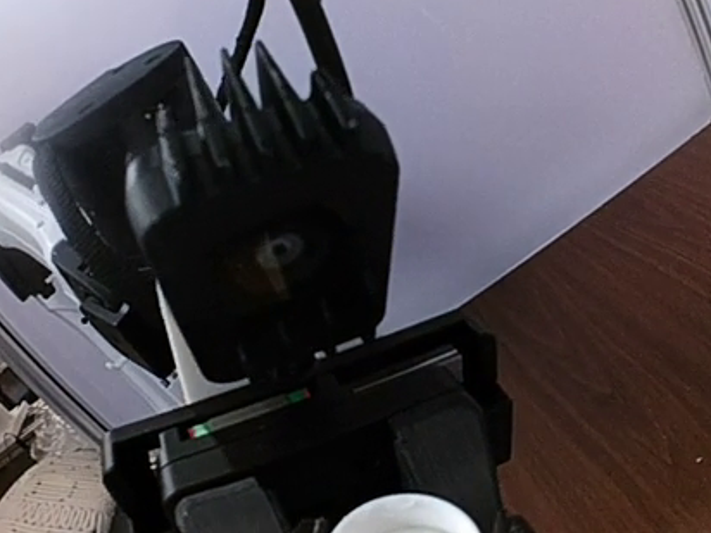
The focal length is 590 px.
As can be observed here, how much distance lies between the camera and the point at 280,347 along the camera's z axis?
10.0 centimetres

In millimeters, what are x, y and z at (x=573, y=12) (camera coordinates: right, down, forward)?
(270, -316, 648)

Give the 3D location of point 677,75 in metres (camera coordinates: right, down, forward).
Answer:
(0.453, -0.268, 0.708)

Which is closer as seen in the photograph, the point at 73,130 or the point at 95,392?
the point at 73,130

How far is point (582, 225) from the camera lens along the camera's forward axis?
689 mm

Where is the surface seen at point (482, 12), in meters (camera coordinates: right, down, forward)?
(0.146, -0.296, 0.628)

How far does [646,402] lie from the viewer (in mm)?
444

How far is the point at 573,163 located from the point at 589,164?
25 mm

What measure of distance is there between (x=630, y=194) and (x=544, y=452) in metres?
0.371

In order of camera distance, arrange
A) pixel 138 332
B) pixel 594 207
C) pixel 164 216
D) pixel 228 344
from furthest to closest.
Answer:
pixel 594 207, pixel 138 332, pixel 228 344, pixel 164 216

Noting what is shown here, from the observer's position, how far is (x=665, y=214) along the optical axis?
0.604 metres

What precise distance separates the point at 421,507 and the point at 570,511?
40.2cm

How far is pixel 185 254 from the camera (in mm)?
75

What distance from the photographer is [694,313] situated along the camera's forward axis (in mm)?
478

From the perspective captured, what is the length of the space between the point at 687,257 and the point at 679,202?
104mm

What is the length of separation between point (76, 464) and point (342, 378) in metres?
0.790

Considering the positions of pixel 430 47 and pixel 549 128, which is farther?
pixel 549 128

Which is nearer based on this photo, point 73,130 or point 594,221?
point 73,130

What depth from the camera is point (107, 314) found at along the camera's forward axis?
0.231 metres

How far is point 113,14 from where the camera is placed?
552mm

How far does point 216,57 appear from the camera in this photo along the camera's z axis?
0.594 meters

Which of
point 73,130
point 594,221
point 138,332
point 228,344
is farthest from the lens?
point 594,221

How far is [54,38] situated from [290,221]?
61.8 centimetres
